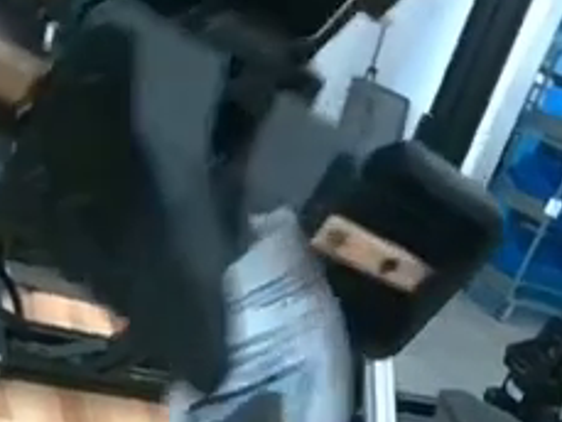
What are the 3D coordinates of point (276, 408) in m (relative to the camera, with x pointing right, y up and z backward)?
(-0.001, -0.025, -0.098)

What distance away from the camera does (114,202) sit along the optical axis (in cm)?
15.1

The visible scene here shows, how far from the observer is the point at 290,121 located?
203mm

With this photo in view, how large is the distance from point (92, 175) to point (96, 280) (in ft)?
0.08

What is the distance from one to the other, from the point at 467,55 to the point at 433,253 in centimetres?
49.1

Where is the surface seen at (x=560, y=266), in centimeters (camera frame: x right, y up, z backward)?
(164.8, -32.9, -465.3)

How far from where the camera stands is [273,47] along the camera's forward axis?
208 mm

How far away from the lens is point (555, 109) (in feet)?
15.59

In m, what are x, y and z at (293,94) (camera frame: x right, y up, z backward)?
(0.003, 0.029, -0.207)

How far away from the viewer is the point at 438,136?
0.67 metres

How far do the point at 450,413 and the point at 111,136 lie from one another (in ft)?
0.30

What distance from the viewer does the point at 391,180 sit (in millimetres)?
201

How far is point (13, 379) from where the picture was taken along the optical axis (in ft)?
2.01

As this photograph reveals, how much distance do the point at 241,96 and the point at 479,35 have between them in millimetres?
505

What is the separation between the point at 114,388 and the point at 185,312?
0.54 metres

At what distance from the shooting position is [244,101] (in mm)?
196

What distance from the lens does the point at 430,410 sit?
0.79 meters
